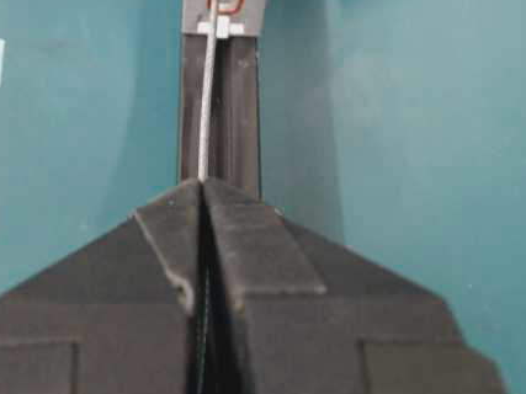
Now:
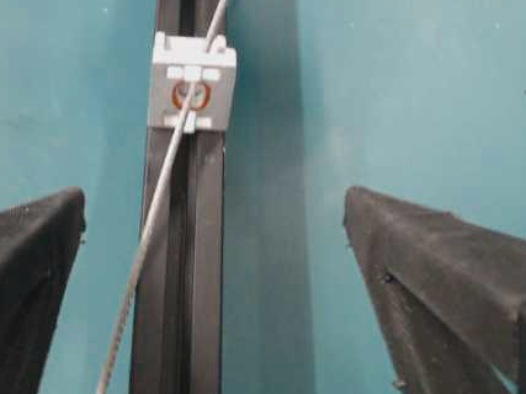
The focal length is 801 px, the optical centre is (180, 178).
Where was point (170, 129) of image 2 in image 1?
[204, 36]
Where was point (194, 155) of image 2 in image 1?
[227, 61]
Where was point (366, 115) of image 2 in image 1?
[391, 30]
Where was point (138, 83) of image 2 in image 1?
[166, 5]
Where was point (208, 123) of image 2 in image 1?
[241, 29]
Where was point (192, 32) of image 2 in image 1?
out of view
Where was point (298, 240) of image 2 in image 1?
[328, 150]
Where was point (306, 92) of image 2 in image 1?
[330, 11]
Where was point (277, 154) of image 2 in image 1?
[305, 70]
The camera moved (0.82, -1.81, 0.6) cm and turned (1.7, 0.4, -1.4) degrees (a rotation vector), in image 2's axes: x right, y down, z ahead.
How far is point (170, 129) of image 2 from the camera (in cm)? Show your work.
Same point in image 1: (204, 36)
Lens distortion: small
With the camera's turn undone = (204, 36) rotated by (-1.7, -0.4, 1.4) degrees = (201, 61)
Parallax in y = 61 − 129 = -68 px
Pixels from centre = 61 − 178 = -117 px
Depth = (focal length × move down − pixels from centre × move ahead) / parallax = (801 × (-1.81) − (-117) × 0.6) / (-68) = (-1449.81 − (-70.2)) / (-68) = -1379.61 / (-68) = 20.3 cm
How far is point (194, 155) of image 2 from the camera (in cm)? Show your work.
Same point in image 1: (227, 61)
Lens distortion: small
With the camera's turn undone = (227, 61) rotated by (-1.7, -0.4, 1.4) degrees = (224, 86)
Parallax in y = 86 − 155 = -69 px
Pixels from centre = 86 − 178 = -92 px
Depth = (focal length × move down − pixels from centre × move ahead) / parallax = (801 × (-1.81) − (-92) × 0.6) / (-69) = (-1449.81 − (-55.2)) / (-69) = -1394.61 / (-69) = 20.2 cm
